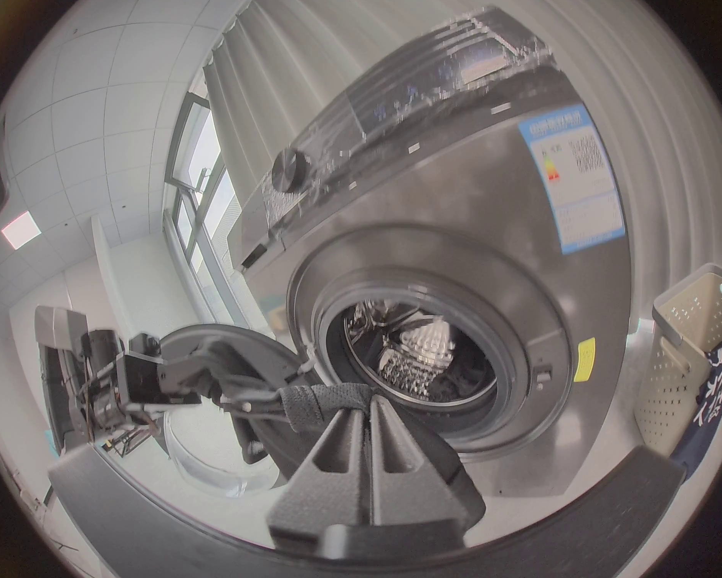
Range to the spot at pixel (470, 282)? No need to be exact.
about 18cm
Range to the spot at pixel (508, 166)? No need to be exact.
about 11cm
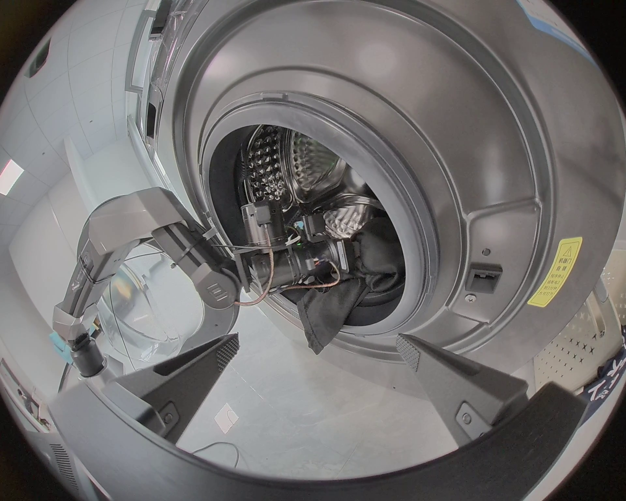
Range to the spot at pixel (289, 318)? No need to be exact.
about 38cm
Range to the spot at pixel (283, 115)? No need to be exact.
about 9cm
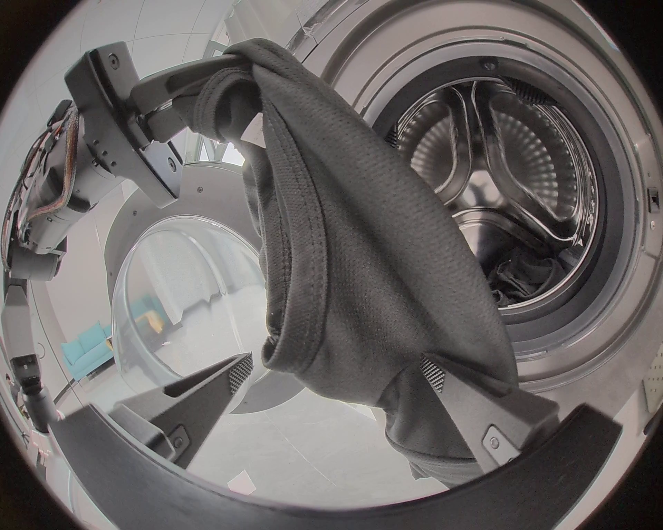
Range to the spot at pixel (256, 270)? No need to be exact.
about 23cm
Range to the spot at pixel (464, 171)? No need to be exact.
about 30cm
